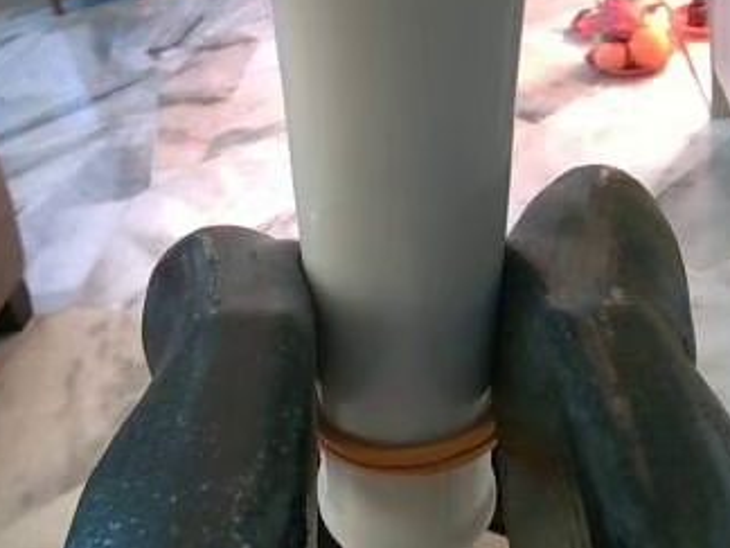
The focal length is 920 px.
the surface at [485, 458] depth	10.5 centimeters
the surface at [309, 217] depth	8.7 centimeters
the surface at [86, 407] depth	133.7 centimeters
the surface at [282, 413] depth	6.8 centimeters
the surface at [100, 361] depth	141.6 centimeters
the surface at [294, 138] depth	8.3 centimeters
